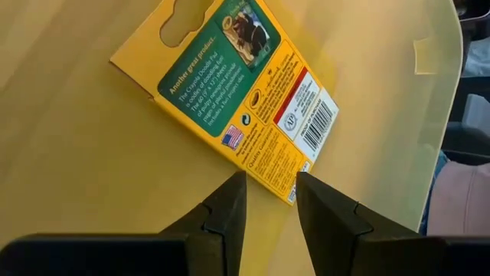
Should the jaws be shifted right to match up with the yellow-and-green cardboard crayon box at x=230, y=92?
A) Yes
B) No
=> B
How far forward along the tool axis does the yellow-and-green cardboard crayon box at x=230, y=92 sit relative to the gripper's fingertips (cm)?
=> 2 cm
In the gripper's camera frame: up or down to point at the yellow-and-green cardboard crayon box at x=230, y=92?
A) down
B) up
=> B
